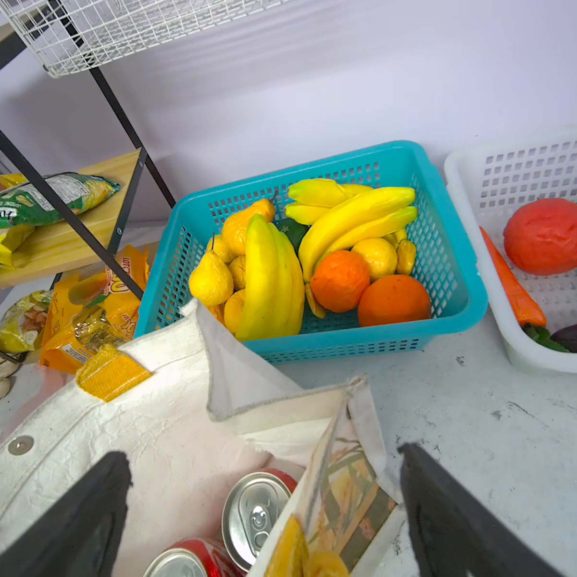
Could you tell me the side and height adjustment to line the gripper up with the teal basket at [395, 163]?
Options: left: 0.183 meters and up: 0.024 meters | right: 0.183 meters and up: 0.024 meters | left: 0.183 meters and down: 0.024 meters | right: 0.183 meters and down: 0.024 meters
Answer:
right: 0.183 meters and up: 0.024 meters
I wonder which is closer to the gripper fingertips, the carrot at [526, 309] or the orange toy fruit at [340, 281].
Options: the carrot | the orange toy fruit
Answer:
the orange toy fruit
If the hand keeps moving straight where it points, how far until the fingertips are level with the teal basket?
Options: 0.380 meters | 0.828 meters | 1.804 meters
Answer:
0.380 meters
